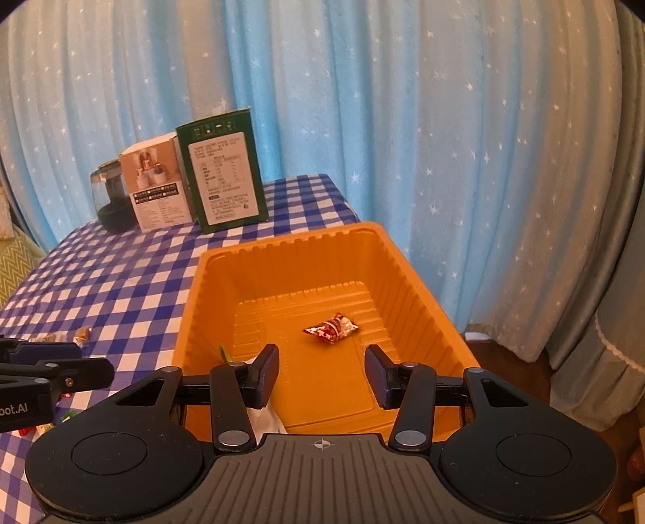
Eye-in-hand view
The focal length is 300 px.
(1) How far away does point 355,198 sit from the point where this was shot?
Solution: 0.843 m.
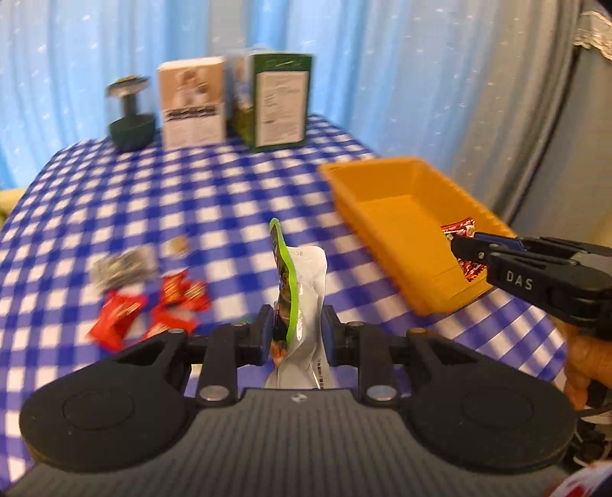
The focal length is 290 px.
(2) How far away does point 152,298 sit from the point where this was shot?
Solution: 0.285 m.
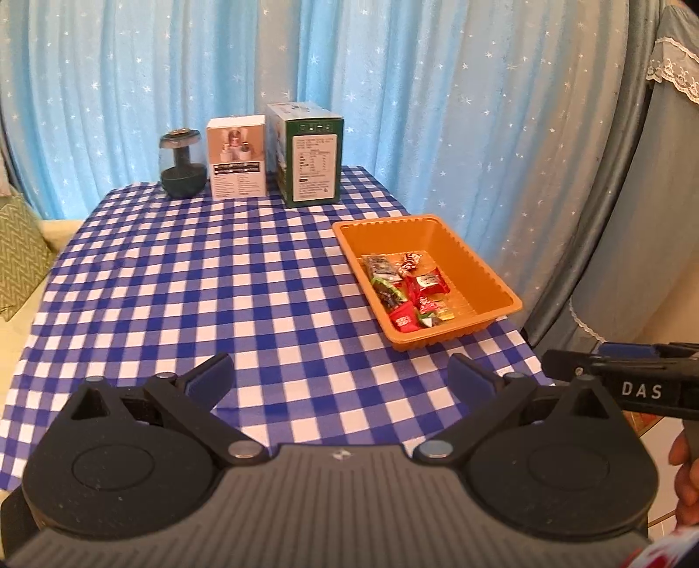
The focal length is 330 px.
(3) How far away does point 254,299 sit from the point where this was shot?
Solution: 0.484 m.
